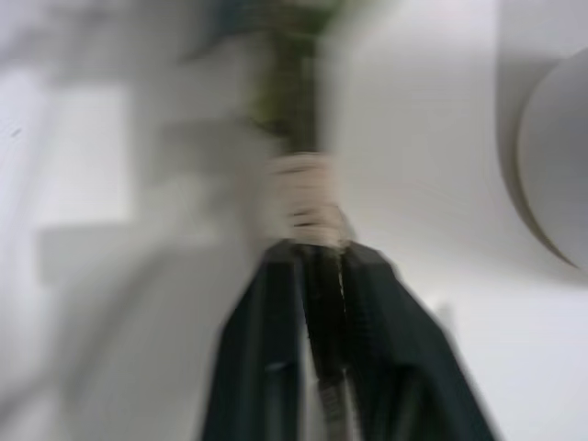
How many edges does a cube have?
Twelve edges
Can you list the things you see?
I see dark gripper fingers, a long dark greenish item with a pale beige band around it, a rounded white object and a pale surface.
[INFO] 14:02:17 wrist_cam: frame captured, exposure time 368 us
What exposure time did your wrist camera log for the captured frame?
The logged exposure time was 368 us.
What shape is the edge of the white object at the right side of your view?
Its visible edge is curved, like part of a circle.
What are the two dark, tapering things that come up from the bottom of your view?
They are the fingers of my gripper.
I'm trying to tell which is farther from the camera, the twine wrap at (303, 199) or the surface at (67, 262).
the surface at (67, 262)
